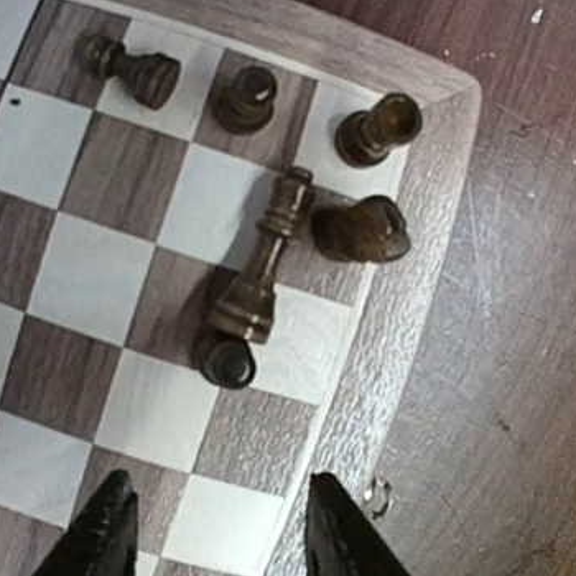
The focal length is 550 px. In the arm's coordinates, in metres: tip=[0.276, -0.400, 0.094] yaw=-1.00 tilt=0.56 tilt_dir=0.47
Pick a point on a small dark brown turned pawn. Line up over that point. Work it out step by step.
Small dark brown turned pawn: pixel (148, 74)
Spot straight below the gripper: (210, 421)
Error right in the image ≈ -0.018 m
Error up in the image ≈ 0.094 m
Image right, in the arm's axes = (cos(yaw), sin(yaw)) = (cos(-1.00), sin(-1.00)) = (0.540, -0.841)
Image up, in the arm's axes = (-sin(yaw), cos(yaw)) = (0.841, 0.540)
Move = error right * image right + error up * image up = -0.018 * (0.540, -0.841) + 0.094 * (0.841, 0.540) = (0.069, 0.066) m
New position = tip + move = (0.276, -0.400) + (0.069, 0.066) = (0.345, -0.334) m
Distance to move = sqrt(0.069^2 + 0.066^2) = 0.095 m
Lined up to begin with (within 0.02 m)? 0.095 >= 0.02, so no
